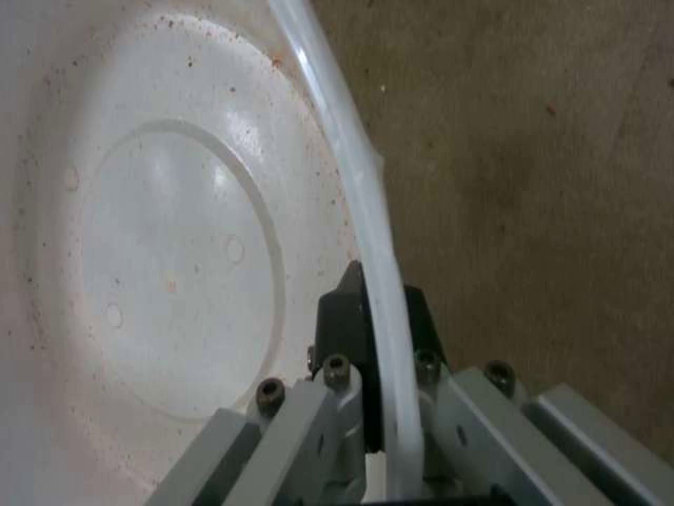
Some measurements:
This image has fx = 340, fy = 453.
| closer: the white container at (176, 268) or the spot at (518, 352) | the white container at (176, 268) |
| the spot at (487, 185) distance to camera | 62.1cm |
| the spot at (407, 196) vs the spot at (243, 351) depth delta | 48.4cm |
| front-most of the spot at (149, 176), the spot at (383, 114) | the spot at (149, 176) |
| camera depth of the spot at (554, 287) | 62.1cm |
